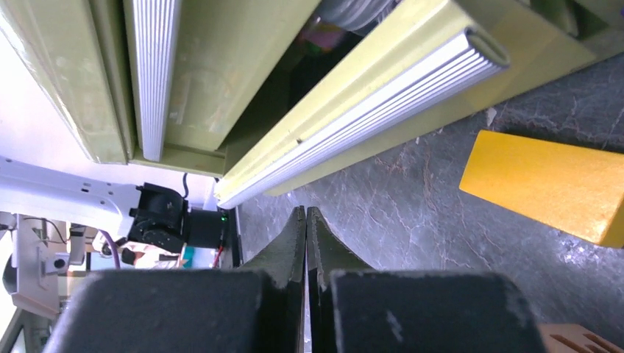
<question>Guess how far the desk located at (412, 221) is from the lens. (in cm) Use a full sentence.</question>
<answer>The range from the camera to the desk located at (412, 221) is 16.5 cm.</answer>
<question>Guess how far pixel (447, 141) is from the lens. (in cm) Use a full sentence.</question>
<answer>The range from the camera to pixel (447, 141) is 15.2 cm.</answer>
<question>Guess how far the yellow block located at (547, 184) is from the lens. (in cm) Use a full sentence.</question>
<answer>The range from the camera to the yellow block located at (547, 184) is 9.8 cm.</answer>
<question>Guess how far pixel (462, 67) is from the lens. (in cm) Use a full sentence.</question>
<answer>The range from the camera to pixel (462, 67) is 7.1 cm.</answer>
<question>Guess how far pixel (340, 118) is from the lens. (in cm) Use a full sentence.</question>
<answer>The range from the camera to pixel (340, 118) is 11.0 cm.</answer>
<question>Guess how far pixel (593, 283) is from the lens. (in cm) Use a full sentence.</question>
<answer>The range from the camera to pixel (593, 283) is 9.4 cm.</answer>
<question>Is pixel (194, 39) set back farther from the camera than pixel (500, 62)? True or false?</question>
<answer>True</answer>
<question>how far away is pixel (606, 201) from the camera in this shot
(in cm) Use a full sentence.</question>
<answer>Seen from the camera, pixel (606, 201) lies at a depth of 8.4 cm.</answer>
